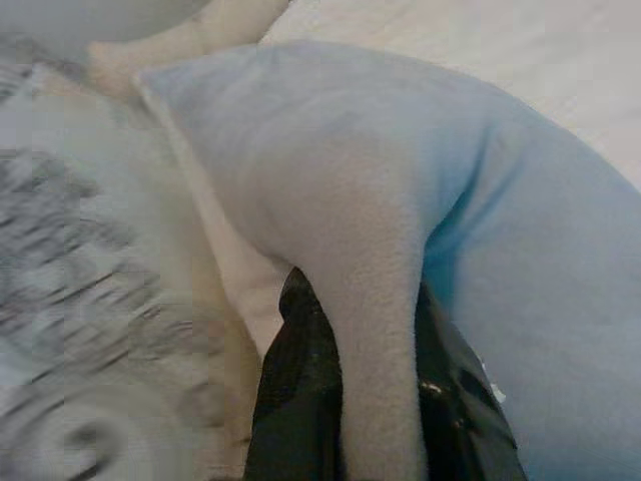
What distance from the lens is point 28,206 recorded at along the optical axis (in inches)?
8.46

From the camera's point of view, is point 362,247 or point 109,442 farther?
point 109,442

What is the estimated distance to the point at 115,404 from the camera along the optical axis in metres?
0.15

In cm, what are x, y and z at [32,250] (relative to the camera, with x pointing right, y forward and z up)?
(-13.6, 18.9, -0.4)

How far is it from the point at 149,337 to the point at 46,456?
61 mm

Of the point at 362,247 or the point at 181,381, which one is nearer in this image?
the point at 362,247

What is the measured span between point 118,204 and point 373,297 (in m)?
0.24

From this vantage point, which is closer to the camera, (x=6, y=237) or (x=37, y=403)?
(x=37, y=403)

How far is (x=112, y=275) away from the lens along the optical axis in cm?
20.0

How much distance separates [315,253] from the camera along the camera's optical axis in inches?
2.79

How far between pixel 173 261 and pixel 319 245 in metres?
0.19

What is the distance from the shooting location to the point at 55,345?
155 millimetres

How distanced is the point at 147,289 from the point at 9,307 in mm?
57

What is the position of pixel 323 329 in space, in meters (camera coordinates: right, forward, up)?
(0.000, 0.064, -0.014)

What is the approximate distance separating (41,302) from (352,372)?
161mm

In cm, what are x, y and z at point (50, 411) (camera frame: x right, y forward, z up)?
(-9.0, 13.4, -5.6)

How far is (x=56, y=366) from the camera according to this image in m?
0.15

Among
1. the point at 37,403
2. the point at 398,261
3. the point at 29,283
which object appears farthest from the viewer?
the point at 29,283

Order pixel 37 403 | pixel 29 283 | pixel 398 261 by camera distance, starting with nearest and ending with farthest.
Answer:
pixel 398 261 → pixel 37 403 → pixel 29 283

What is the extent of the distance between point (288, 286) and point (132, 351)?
12.8 cm

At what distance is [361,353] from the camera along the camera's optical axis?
0.06 meters

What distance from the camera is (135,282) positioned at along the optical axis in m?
0.20

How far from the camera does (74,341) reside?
160 mm
